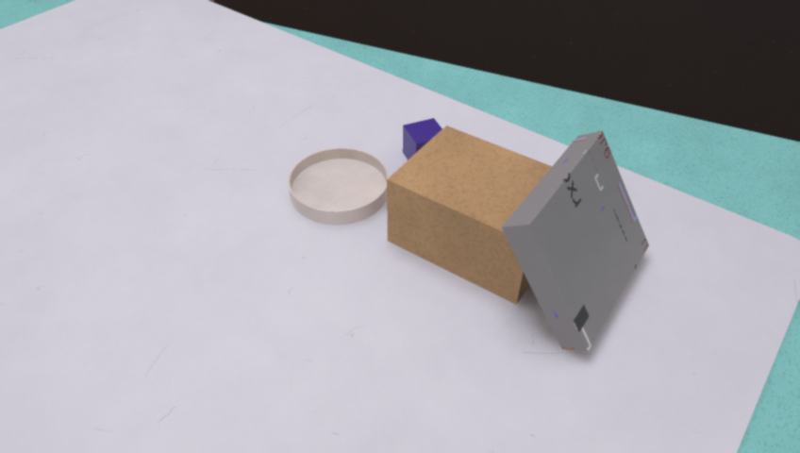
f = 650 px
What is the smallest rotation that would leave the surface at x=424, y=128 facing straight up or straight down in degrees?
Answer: 0
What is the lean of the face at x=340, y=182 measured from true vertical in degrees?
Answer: 90
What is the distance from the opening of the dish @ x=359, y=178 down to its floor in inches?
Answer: 0.3
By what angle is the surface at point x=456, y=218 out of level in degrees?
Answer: 90
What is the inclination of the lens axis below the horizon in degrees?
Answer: 44
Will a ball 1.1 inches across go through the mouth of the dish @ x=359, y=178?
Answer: yes
